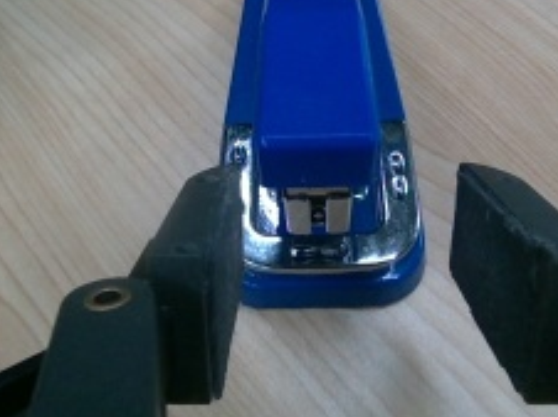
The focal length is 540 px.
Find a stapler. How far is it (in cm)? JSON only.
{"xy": [314, 139], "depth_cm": 10.0}
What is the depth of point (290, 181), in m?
0.098
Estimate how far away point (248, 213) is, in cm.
13.3
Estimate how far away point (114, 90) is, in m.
0.188
